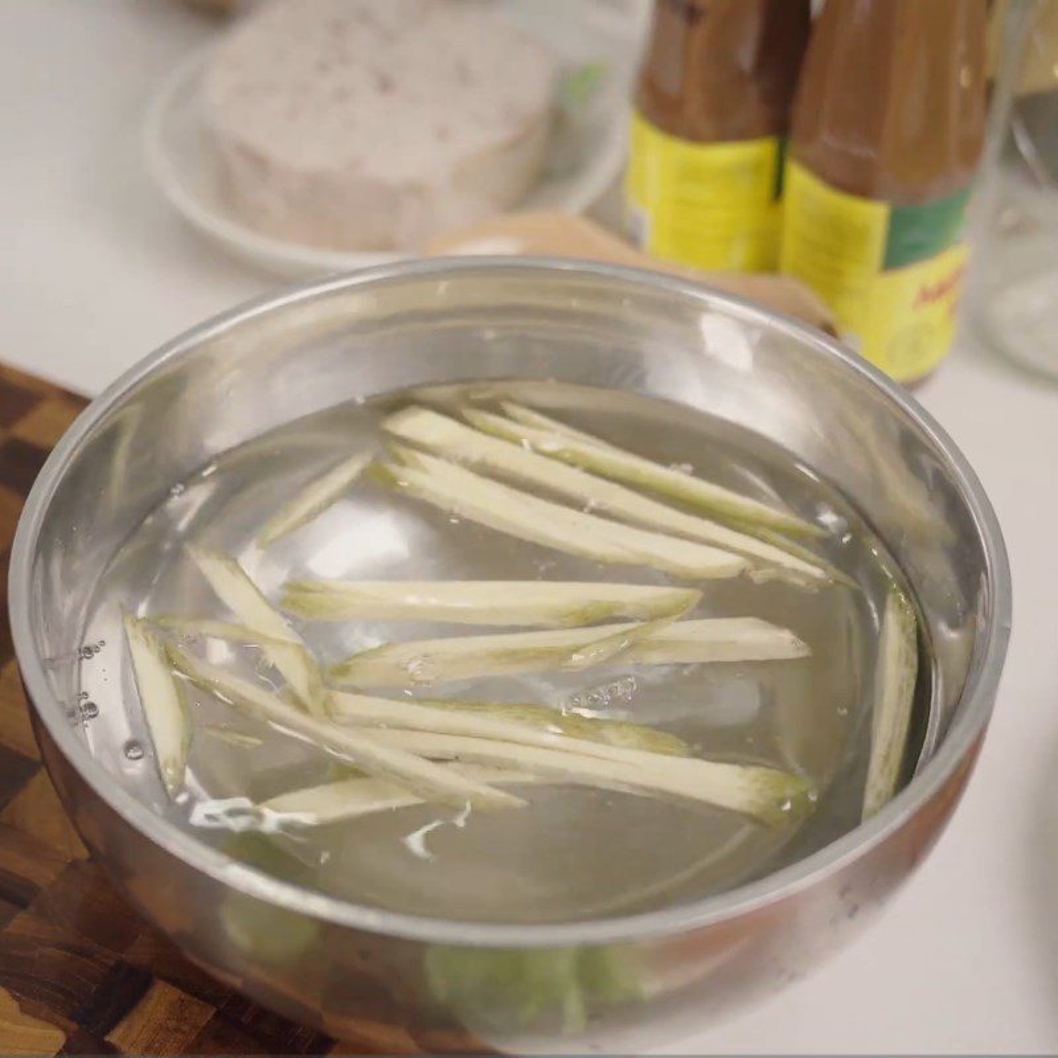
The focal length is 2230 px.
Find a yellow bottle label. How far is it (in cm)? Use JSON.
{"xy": [878, 267], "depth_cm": 70.5}
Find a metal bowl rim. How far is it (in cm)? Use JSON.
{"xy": [508, 931], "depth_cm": 46.6}
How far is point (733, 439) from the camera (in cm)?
65.0
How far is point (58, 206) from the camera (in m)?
0.844
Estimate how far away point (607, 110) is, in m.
0.856
